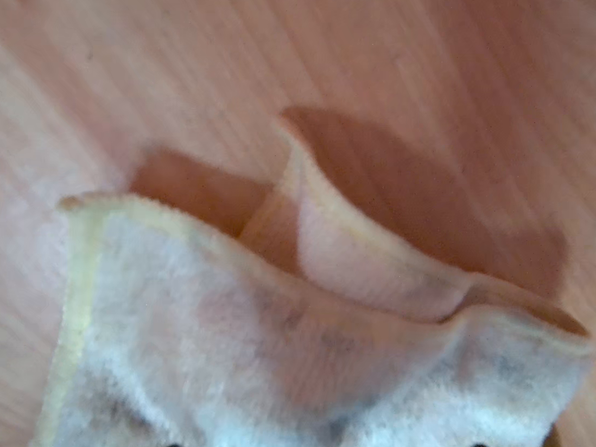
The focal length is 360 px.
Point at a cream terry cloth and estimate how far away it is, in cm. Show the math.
Pixel: (303, 351)
Opposite edges: (59, 339), (548, 446)
Size in the image = √((548 - 59)² + (446 - 339)²) = 501 px
True size ≈ 16.6 cm
Distance = focal length · true size / size in the image = 360 · 16.6 / 501 = 11.9 cm
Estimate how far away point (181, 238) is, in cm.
9.7
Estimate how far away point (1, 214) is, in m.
0.09
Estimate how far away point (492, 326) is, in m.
0.12
